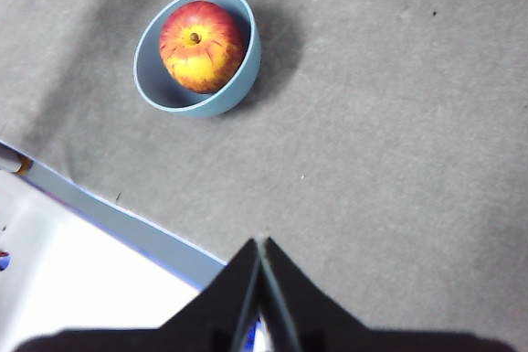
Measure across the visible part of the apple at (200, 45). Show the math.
Actual span ≈ 7.1 cm
Endpoints: (171, 75), (230, 17)
Apparent span = √((230 − 171)² + (75 − 17)²) = 83 px
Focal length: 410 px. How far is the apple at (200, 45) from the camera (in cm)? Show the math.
Depth = focal length × actual span ÷ apparent span = 410 × 7.1 ÷ 83 = 35.1 cm
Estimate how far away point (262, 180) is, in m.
0.355
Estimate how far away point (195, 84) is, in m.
0.356
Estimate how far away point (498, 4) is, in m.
0.319
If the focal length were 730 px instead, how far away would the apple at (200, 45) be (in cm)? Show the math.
Depth = focal length × actual span ÷ apparent span = 730 × 7.1 ÷ 83 = 62.4 cm
